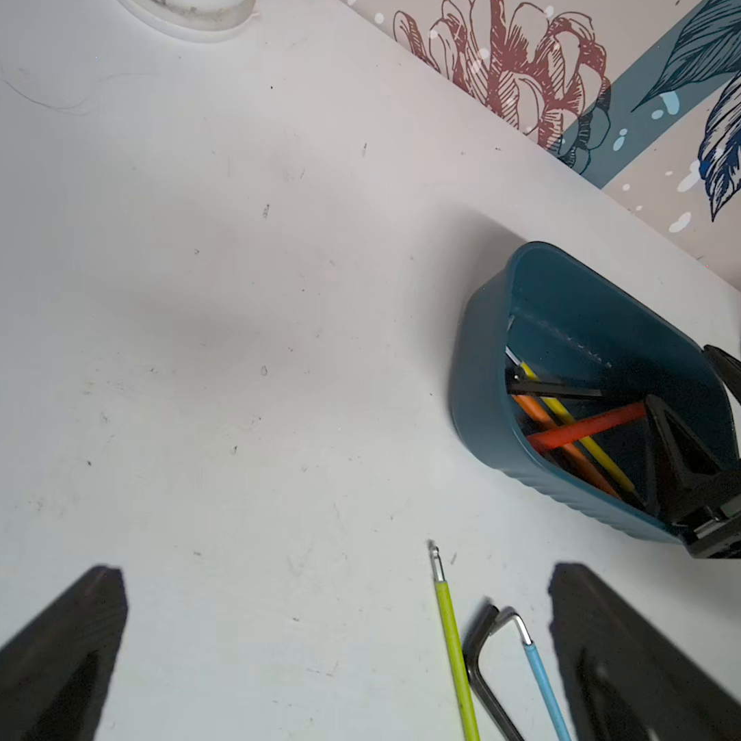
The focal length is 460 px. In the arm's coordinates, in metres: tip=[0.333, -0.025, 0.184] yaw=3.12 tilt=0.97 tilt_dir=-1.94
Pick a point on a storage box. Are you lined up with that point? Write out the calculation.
Storage box: pixel (488, 374)
Going straight down, the gripper lands at: (189, 558)
Gap right in the image ≈ 0.167 m
Gap up in the image ≈ 0.099 m
Image right, in the arm's axes = (cos(yaw), sin(yaw)) = (cos(3.12), sin(3.12)) = (-1.000, 0.022)
Image up, in the arm's axes = (-sin(yaw), cos(yaw)) = (-0.022, -1.000)
Move = gap right × image right + gap up × image up = 0.167 × (-1.000, 0.022) + 0.099 × (-0.022, -1.000) = (-0.169, -0.095) m
New position = tip + move = (0.333, -0.025) + (-0.169, -0.095) = (0.164, -0.120) m
Length of the move = √((-0.169)² + (-0.095)²) = 0.194 m
Lined up (within 0.02 m)? 0.194 ≥ 0.02, so no
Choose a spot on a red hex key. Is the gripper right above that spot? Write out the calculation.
Red hex key: pixel (586, 429)
Going straight down, the gripper lands at: (189, 558)
Gap right in the image ≈ 0.284 m
Gap up in the image ≈ 0.080 m
Image right, in the arm's axes = (cos(yaw), sin(yaw)) = (cos(3.12), sin(3.12)) = (-1.000, 0.022)
Image up, in the arm's axes = (-sin(yaw), cos(yaw)) = (-0.022, -1.000)
Move = gap right × image right + gap up × image up = 0.284 × (-1.000, 0.022) + 0.080 × (-0.022, -1.000) = (-0.286, -0.074) m
New position = tip + move = (0.333, -0.025) + (-0.286, -0.074) = (0.047, -0.099) m
Length of the move = √((-0.286)² + (-0.074)²) = 0.295 m
Lined up (within 0.02 m)? 0.295 ≥ 0.02, so no
